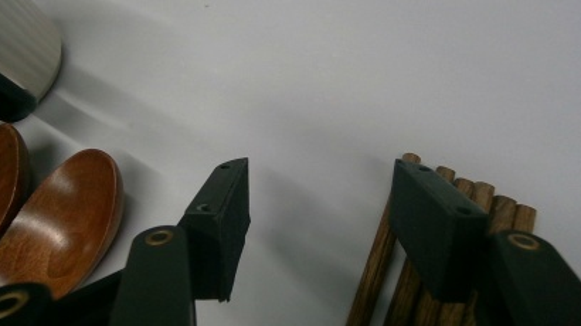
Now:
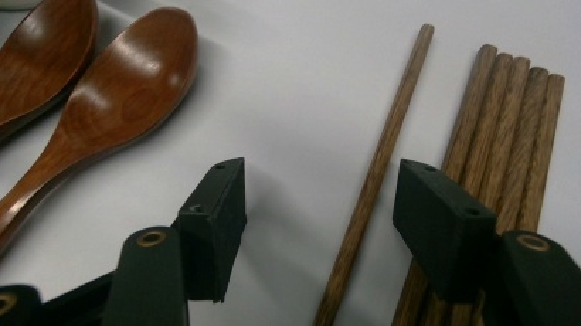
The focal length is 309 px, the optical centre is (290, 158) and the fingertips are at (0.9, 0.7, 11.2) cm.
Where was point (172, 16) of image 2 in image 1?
[95, 157]
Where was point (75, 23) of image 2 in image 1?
[9, 163]
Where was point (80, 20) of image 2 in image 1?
[12, 161]
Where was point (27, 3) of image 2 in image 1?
out of view
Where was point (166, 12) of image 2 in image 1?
[90, 153]
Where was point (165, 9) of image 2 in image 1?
[89, 151]
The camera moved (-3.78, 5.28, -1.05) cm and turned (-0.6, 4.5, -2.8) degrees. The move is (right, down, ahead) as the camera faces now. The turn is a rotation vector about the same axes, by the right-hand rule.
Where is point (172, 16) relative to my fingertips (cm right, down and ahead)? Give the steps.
Match in image 1: (95, 157)
Lens distortion: small
Without the rotation = (95, 157) rotated by (0.6, -4.5, 2.8) degrees = (60, 143)
Shift in y = 143 - 16 = 127 px
Pixels from centre = 143 - 158 = -15 px
Depth = (focal length * move down - pixels from centre * move ahead) / shift = (309 * 5.28 - (-15) * (-1.05)) / 127 = (1631.52 - 15.75) / 127 = 1615.77 / 127 = 12.7 cm
Right of the camera = (x - centre x) * depth / focal length = (172 - 290) * 12.7 / 309 = -4.8 cm
Down from the camera = (y - centre y) * depth / focal length = (16 - 158) * 12.7 / 309 = -5.8 cm
From the fingertips = (right, down, depth) - fingertips = (-4.8, -5.8, 12.7) - (0.9, 0.7, 11.2) = (-5.7, -6.5, 1.5) cm
Between the fingers? no
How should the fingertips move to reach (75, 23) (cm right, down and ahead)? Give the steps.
Match in image 1: (9, 163)
Lens distortion: small
Without the rotation = (9, 163) rotated by (0.6, -4.5, 2.8) degrees = (-39, 145)
Shift in y = 145 - 23 = 122 px
Pixels from centre = 145 - 158 = -13 px
Depth = (focal length * move down - pixels from centre * move ahead) / shift = (309 * 5.28 - (-13) * (-1.05)) / 122 = (1631.52 - 13.65) / 122 = 1617.87 / 122 = 13.3 cm
Right of the camera = (x - centre x) * depth / focal length = (75 - 290) * 13.3 / 309 = -9.3 cm
Down from the camera = (y - centre y) * depth / focal length = (23 - 158) * 13.3 / 309 = -5.8 cm
From the fingertips = (right, down, depth) - fingertips = (-9.3, -5.8, 13.3) - (0.9, 0.7, 11.2) = (-10.2, -6.5, 2.1) cm
Between the fingers? no
